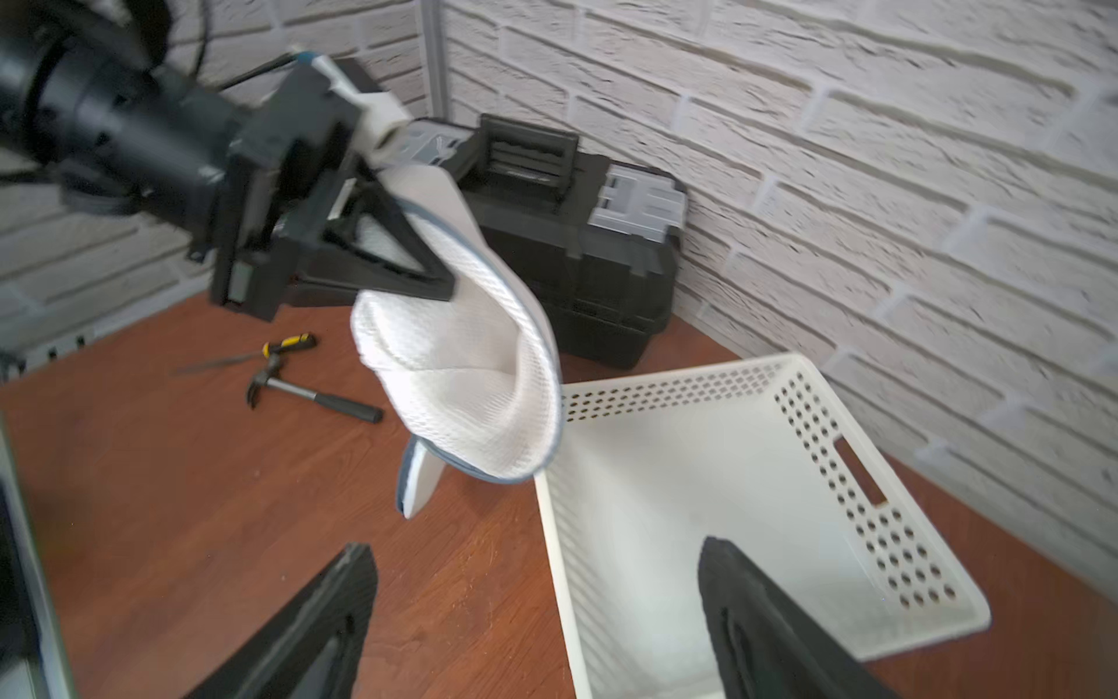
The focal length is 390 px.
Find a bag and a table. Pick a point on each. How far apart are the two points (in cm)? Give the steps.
Bag: at (465, 369), depth ≈ 22.3 cm
Table: at (182, 483), depth ≈ 40.2 cm
Offset in the image plane ≈ 34.6 cm
Depth offset = 40.2 - 22.3 = 17.9 cm
Straight-line distance = √(offset in the image plane² + depth offset²) = √(34.6² + 17.9²) = 39.0 cm
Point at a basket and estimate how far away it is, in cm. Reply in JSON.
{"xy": [664, 378], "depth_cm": 43.4}
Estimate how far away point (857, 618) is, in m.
0.37
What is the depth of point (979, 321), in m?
0.39
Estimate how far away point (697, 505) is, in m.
0.42
